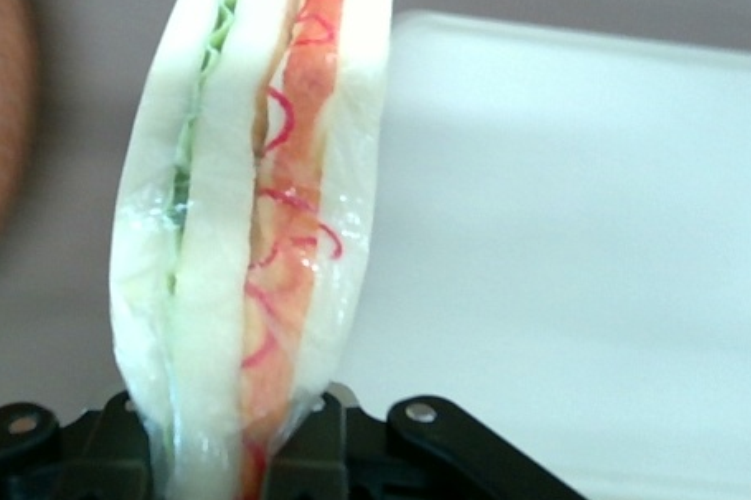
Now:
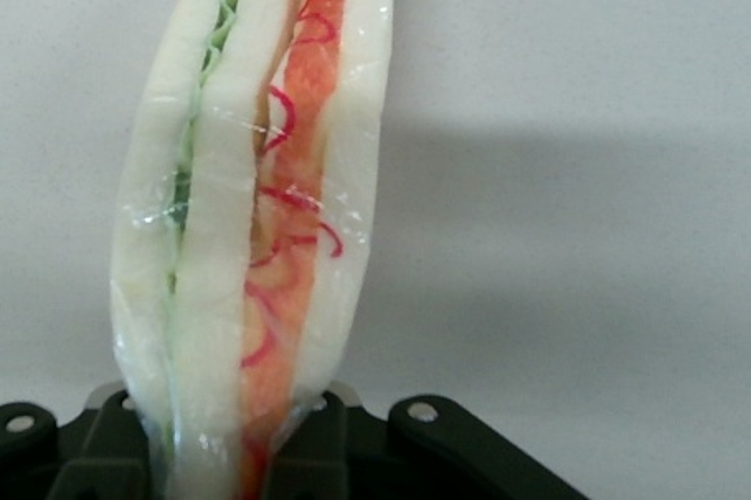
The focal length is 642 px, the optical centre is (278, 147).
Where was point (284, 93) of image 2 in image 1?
moved
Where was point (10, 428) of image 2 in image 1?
on the gripper
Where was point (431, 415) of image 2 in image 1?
on the gripper
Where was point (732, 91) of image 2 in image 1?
out of view
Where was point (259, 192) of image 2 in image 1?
moved
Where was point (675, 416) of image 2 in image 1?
out of view
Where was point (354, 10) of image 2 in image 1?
moved
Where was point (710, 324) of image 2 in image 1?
out of view
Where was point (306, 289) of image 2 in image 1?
moved
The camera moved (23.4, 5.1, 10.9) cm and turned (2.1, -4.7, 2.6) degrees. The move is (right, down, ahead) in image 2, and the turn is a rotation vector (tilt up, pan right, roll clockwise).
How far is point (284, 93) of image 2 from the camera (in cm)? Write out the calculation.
In image 1: it moved, so can't triangulate
Estimated depth ≈ 12.8 cm
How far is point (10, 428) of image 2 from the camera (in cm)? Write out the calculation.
In image 1: it moves with the camera, so can't triangulate
Estimated depth ≈ 10.9 cm
